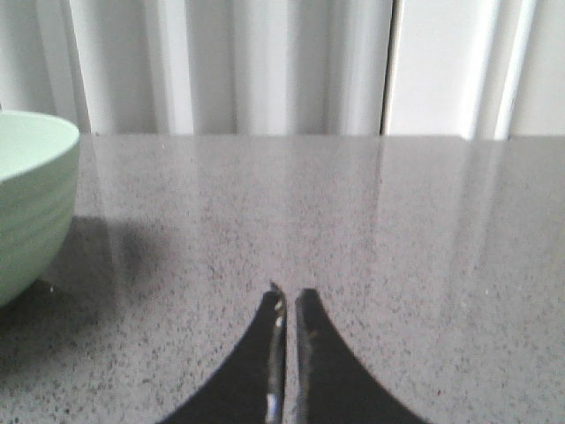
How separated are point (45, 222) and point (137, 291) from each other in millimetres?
78

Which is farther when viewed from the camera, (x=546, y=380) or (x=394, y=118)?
(x=394, y=118)

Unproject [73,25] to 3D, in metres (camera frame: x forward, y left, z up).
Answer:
(0.604, 0.294, 0.246)

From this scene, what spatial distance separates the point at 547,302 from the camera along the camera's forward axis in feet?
0.902

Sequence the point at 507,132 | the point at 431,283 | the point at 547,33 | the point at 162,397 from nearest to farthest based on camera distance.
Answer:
1. the point at 162,397
2. the point at 431,283
3. the point at 547,33
4. the point at 507,132

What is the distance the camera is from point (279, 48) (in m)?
0.608

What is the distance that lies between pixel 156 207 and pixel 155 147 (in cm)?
20.2

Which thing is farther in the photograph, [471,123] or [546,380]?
[471,123]

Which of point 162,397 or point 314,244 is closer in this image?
point 162,397

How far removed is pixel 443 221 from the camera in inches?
15.04

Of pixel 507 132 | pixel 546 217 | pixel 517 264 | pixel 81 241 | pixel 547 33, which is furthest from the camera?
pixel 507 132

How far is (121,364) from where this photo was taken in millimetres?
223

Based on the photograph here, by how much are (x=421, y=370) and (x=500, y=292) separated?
0.099 m

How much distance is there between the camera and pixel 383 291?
0.283 m

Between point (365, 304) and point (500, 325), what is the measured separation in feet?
0.254

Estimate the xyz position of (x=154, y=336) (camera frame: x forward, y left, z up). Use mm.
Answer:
(242, 73, -74)

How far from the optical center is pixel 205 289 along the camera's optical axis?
284mm

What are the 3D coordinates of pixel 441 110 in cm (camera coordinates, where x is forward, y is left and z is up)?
(62.5, -22.4, 13.2)

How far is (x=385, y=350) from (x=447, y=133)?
48.3 centimetres

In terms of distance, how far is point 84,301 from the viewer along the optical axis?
27.1 cm

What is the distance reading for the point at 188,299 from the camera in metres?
0.275

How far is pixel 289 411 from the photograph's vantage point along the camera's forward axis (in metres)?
0.098

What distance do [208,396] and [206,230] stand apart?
29.8 centimetres
